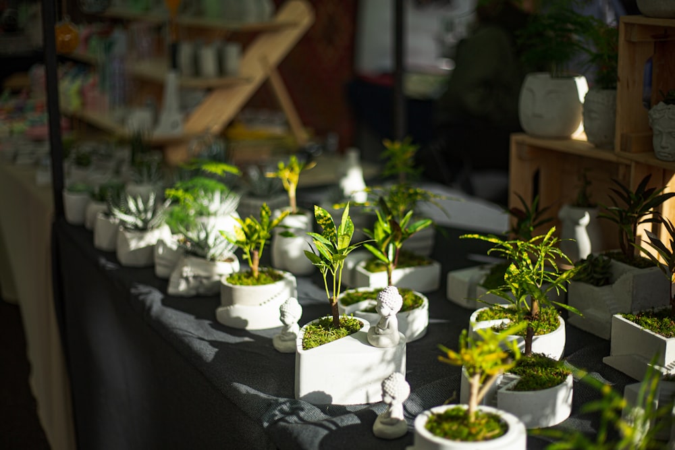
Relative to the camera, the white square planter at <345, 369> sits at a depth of 133 centimeters.
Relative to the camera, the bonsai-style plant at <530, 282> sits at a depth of 134 centimeters.
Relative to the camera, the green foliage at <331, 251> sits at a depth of 142 centimeters.
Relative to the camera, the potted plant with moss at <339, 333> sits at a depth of 137 centimeters.
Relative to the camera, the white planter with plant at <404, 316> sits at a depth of 148 centimeters.
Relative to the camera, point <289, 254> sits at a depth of 177 centimeters.
